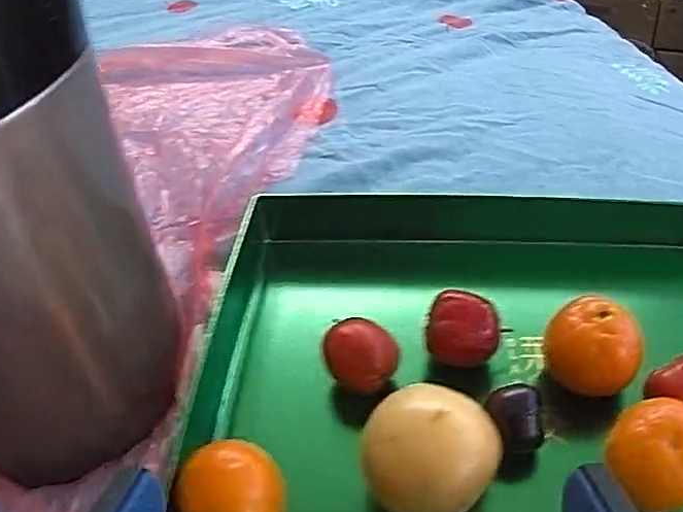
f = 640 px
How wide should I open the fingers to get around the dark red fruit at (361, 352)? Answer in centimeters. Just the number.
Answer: 3.3
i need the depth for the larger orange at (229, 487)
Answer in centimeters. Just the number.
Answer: 21.0
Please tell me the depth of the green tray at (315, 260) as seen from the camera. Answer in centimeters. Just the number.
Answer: 34.9
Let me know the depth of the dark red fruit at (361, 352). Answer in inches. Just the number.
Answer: 10.5
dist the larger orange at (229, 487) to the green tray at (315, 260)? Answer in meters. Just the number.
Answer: 0.165
